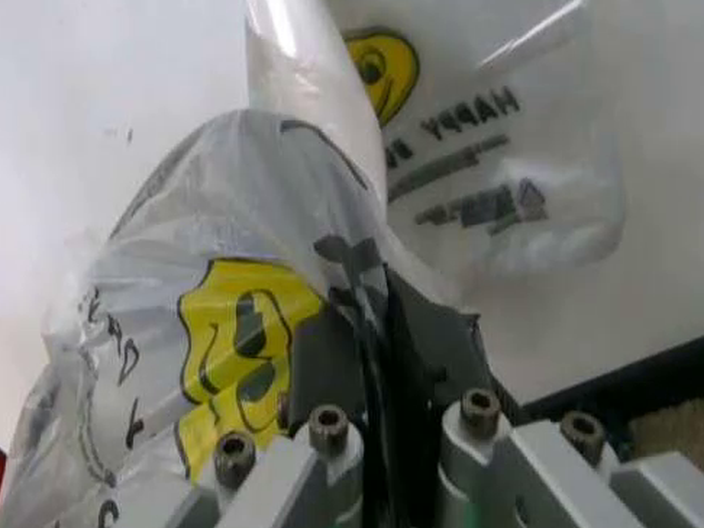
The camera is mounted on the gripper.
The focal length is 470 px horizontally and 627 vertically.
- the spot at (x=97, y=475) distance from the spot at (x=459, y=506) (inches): 5.0
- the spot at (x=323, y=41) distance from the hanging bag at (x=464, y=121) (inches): 5.1
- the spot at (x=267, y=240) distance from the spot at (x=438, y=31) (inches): 9.8
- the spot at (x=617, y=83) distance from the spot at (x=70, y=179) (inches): 19.8
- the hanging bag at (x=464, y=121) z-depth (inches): 15.0
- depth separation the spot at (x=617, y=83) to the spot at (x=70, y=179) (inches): 4.2
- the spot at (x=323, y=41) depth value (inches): 12.1
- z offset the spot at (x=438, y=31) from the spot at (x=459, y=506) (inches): 10.2
